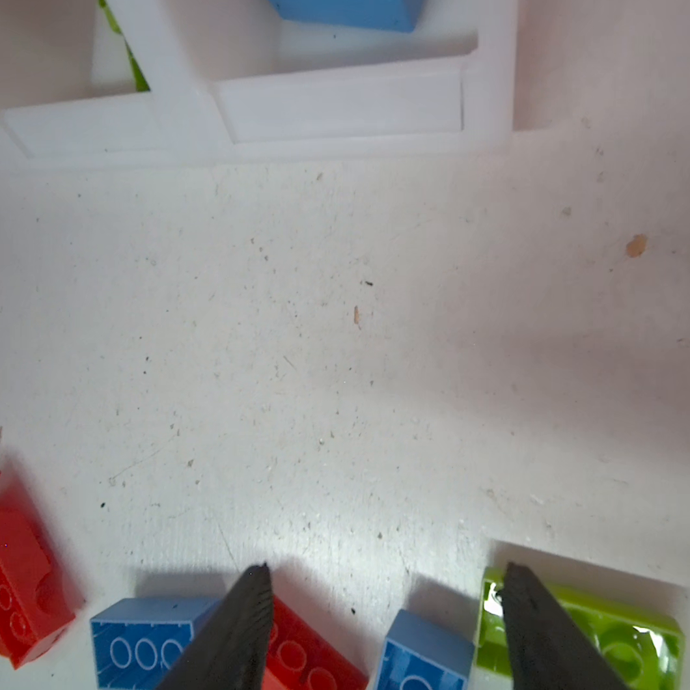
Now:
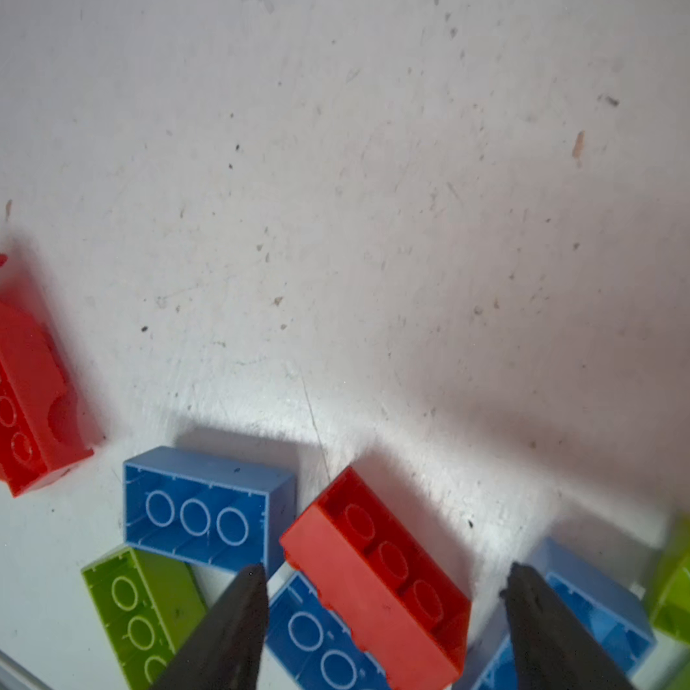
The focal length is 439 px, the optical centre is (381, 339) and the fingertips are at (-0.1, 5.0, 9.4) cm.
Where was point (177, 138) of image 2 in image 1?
[107, 359]
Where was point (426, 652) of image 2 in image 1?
out of view
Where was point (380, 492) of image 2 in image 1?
[285, 598]
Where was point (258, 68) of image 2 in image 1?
[152, 303]
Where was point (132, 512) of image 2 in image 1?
[101, 661]
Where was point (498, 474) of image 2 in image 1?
[363, 565]
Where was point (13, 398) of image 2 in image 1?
[8, 585]
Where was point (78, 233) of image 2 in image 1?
[49, 441]
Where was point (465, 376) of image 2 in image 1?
[324, 492]
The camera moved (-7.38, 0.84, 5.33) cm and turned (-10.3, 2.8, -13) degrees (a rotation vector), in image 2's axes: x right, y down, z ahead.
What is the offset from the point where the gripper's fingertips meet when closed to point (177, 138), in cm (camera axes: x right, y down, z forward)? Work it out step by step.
In image 1: (107, 359)
Lens distortion: small
Corrected for the turn = (107, 359) rotated by (10.3, -2.8, 13) degrees = (82, 211)
Parallax in x = 82 - 177 = -95 px
Pixels from centre = 82 - 381 = -299 px
Depth = (focal length * move right - pixels from centre * move ahead) / parallax = (439 * (-7.38) - (-299) * 5.33) / (-95) = (-3239.82 - (-1593.67)) / (-95) = -1646.15 / (-95) = 17.3 cm
Right of the camera ~ -8.1 cm
Down from the camera ~ -7.5 cm
Offset = (right, down, depth) - fingertips = (-8.1, -7.5, 17.3) - (-0.1, 5.0, 9.4) = (-8.0, -12.5, 7.9) cm
Between the fingers? no
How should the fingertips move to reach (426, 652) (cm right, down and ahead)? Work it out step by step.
In image 1: out of view, so can't triangulate
Estimated depth ~ 12.9 cm
Right of the camera ~ 1.3 cm
Down from the camera ~ 8.6 cm
Offset = (right, down, depth) - fingertips = (1.3, 8.6, 12.9) - (-0.1, 5.0, 9.4) = (1.4, 3.6, 3.5) cm
Between the fingers? no
